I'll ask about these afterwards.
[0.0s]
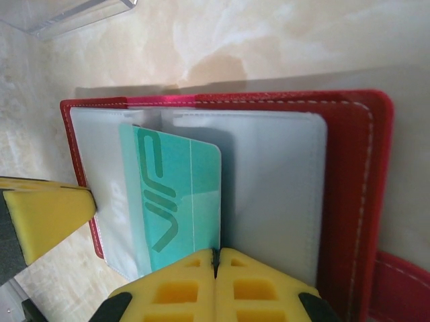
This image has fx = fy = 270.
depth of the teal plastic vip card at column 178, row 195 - 9.6 cm
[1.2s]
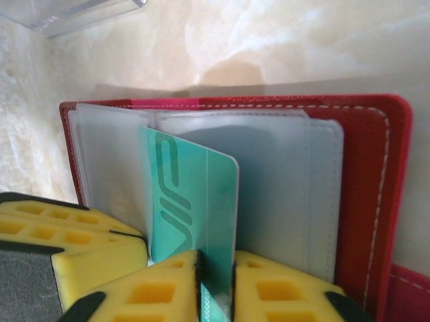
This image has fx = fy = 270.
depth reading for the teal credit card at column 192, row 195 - 8.6 cm
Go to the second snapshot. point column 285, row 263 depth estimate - 7.8 cm
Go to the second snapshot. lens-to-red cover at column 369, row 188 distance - 6.1 cm
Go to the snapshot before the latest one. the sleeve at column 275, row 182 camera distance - 7.6 cm
